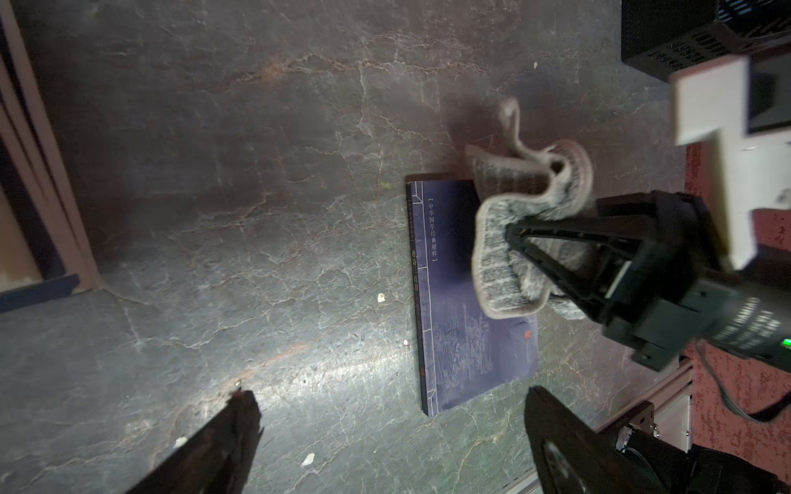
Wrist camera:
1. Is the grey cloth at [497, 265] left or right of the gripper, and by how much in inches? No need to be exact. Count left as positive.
-3
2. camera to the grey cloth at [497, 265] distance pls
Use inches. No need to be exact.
8
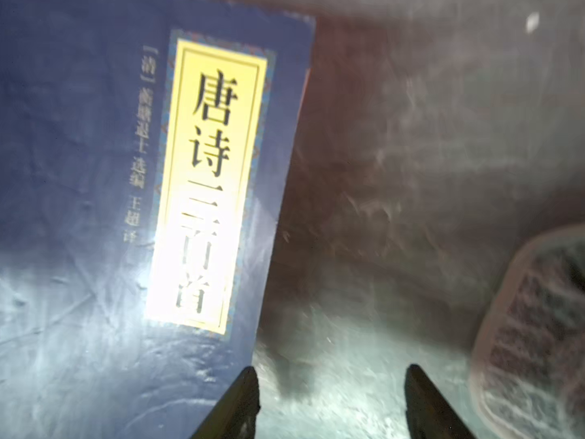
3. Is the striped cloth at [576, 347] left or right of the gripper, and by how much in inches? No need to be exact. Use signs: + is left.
-5
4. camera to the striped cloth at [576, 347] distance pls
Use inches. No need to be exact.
5
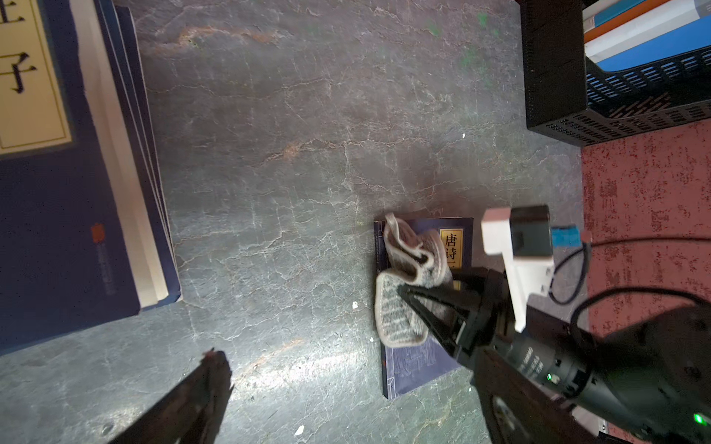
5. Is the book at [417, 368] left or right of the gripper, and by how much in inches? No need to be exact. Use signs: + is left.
-3
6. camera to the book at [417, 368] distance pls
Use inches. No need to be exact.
12
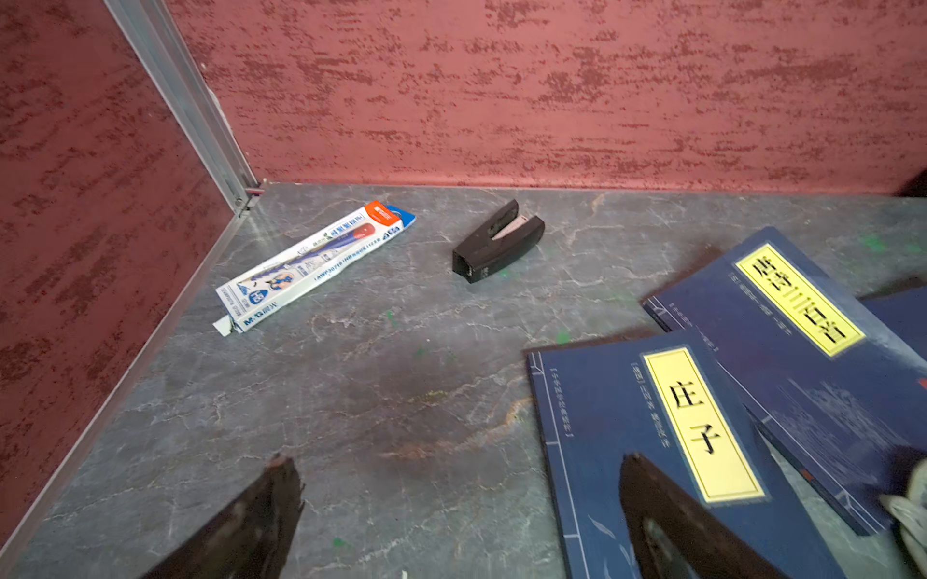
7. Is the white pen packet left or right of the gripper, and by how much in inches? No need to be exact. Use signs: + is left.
+6
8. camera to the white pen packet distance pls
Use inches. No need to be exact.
13
